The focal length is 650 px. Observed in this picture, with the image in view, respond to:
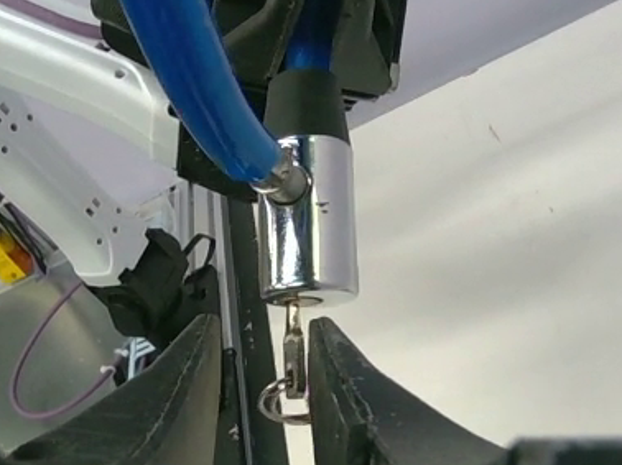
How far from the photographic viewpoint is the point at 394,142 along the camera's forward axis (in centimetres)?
76.2

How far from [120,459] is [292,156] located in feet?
0.324

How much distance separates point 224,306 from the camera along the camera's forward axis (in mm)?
691

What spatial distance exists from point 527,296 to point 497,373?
0.076m

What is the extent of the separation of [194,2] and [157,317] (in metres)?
0.544

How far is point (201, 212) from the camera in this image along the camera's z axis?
2.716 ft

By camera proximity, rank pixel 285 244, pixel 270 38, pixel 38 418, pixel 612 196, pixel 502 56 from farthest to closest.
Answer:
pixel 502 56
pixel 38 418
pixel 612 196
pixel 270 38
pixel 285 244

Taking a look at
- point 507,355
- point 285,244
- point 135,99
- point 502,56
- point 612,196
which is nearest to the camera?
point 285,244

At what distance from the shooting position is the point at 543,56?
2.452ft

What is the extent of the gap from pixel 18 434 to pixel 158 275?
28.4 cm

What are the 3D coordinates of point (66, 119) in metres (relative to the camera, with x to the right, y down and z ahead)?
(-0.316, -0.147, 0.816)

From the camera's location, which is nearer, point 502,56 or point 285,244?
point 285,244

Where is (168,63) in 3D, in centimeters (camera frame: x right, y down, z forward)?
(-2.1, -2.5, 9.6)

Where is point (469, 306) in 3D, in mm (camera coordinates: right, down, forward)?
(136, 64, 564)

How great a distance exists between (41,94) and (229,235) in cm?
41.6

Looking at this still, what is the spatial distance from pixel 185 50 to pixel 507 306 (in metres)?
0.497

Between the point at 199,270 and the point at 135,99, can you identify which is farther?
the point at 199,270

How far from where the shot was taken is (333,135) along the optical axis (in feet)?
0.532

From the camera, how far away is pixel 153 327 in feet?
2.018

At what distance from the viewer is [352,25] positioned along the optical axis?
167 mm

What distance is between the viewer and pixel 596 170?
1.987ft

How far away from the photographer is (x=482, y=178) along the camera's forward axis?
0.661 metres

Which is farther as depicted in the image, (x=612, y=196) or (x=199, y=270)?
(x=199, y=270)
